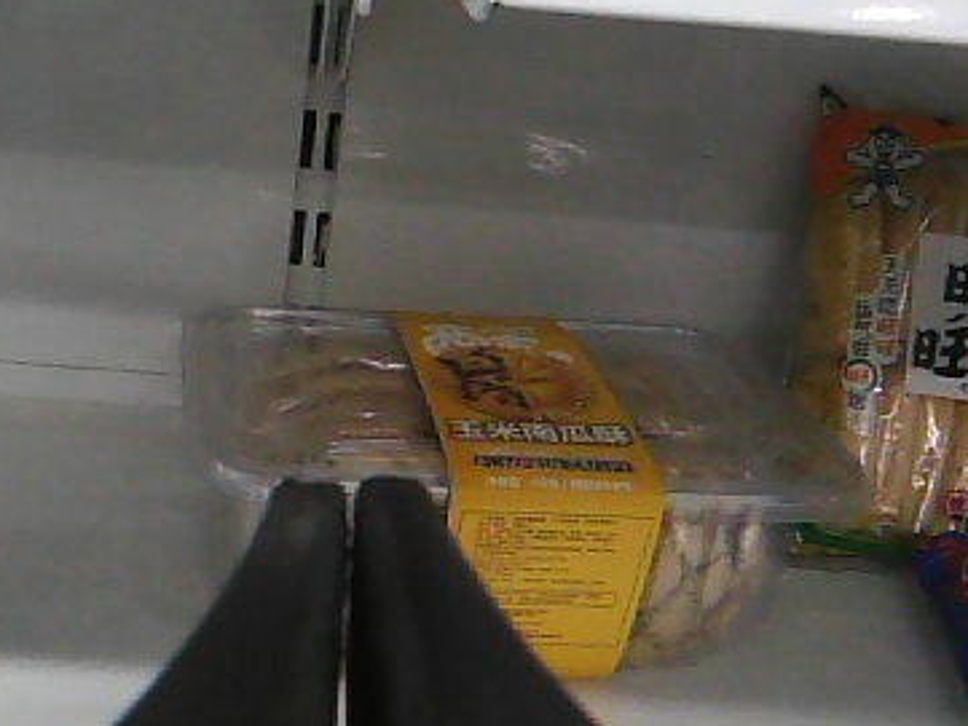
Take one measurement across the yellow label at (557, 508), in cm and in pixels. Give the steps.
Real size: about 15.6 cm
Opposite edges: (508, 319), (602, 676)
Apparent size = sqrt((602 - 508)^2 + (676 - 319)^2) = 369 px
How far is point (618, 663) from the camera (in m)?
0.497
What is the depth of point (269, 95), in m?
0.622
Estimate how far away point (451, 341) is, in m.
0.559
